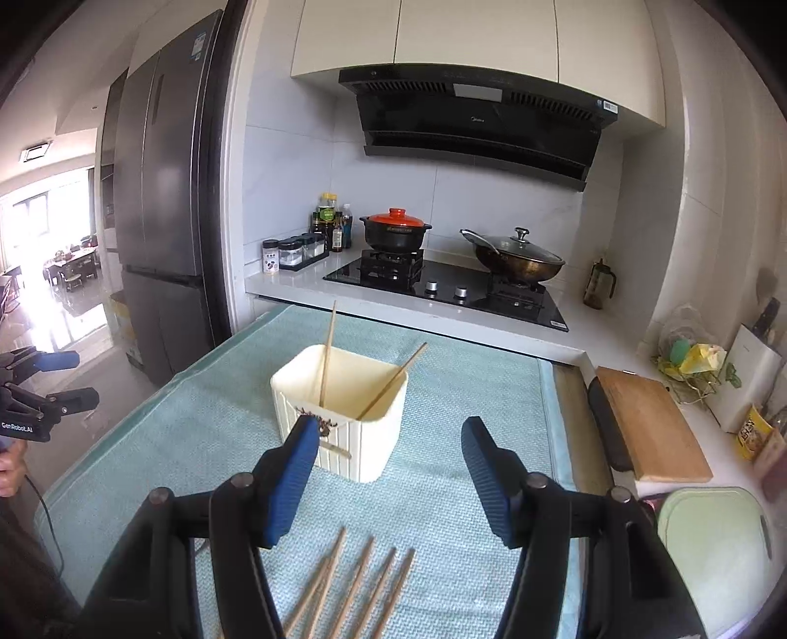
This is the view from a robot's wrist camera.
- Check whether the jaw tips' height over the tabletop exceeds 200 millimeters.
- Yes.
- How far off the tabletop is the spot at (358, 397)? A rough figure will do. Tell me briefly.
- Its height is 58 millimeters.
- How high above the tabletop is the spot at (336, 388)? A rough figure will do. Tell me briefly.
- It's 63 millimeters up.
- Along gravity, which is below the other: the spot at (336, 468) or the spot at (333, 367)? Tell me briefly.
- It's the spot at (336, 468).
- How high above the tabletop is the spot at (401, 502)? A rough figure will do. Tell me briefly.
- It's 0 millimeters up.
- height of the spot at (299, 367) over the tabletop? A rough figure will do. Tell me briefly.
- It's 115 millimeters up.
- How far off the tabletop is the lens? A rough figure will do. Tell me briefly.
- It's 373 millimeters up.
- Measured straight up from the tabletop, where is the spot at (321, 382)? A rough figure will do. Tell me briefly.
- Its height is 75 millimeters.
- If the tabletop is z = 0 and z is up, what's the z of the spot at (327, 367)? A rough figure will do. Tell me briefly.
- It's 98 millimeters up.
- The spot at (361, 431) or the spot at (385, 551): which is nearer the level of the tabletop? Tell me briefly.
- It's the spot at (385, 551).
